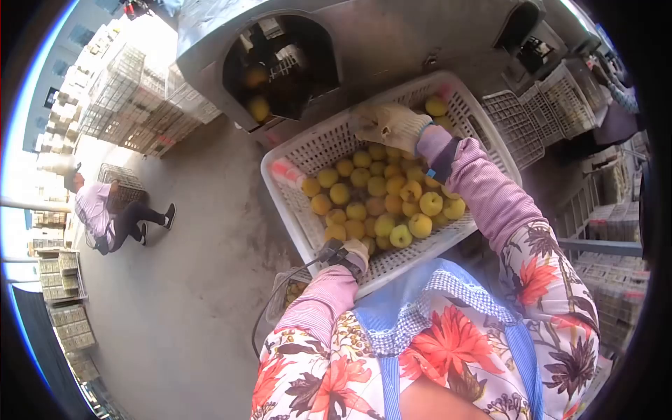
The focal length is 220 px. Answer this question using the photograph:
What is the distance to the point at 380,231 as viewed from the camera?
574mm

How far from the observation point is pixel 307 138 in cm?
43.8

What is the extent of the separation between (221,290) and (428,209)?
1.824m

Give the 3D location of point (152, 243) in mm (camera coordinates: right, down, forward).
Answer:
(-1994, 357, 1813)

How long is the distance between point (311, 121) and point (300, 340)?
41.3 cm

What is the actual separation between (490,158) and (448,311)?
44.2cm

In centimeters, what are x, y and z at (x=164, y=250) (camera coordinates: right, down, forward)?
(-179.2, 42.6, 182.1)

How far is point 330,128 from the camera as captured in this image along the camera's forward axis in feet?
1.431

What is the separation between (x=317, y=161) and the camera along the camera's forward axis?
0.590 m

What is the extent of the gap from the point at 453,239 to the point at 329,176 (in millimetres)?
405

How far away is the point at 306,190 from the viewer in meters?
0.667

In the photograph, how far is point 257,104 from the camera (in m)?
0.364

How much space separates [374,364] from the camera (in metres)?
0.157

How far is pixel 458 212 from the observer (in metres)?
0.479

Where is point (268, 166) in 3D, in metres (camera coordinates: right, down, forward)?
(-0.126, -0.095, 0.436)

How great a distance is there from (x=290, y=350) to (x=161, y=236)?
2.315 metres

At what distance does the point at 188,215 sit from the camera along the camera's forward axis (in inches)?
64.15
